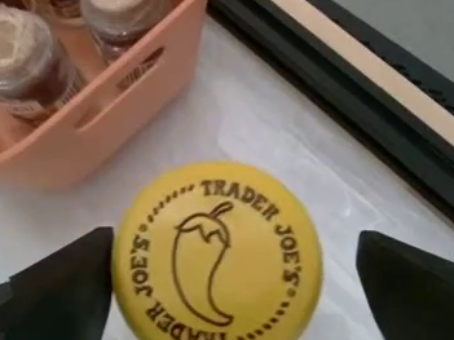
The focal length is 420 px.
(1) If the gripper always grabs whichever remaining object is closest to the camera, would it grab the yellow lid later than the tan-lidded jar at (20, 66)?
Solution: no
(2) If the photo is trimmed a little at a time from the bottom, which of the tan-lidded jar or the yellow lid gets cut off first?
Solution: the yellow lid
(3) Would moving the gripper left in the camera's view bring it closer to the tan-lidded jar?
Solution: yes
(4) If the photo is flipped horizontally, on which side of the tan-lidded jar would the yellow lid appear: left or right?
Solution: left
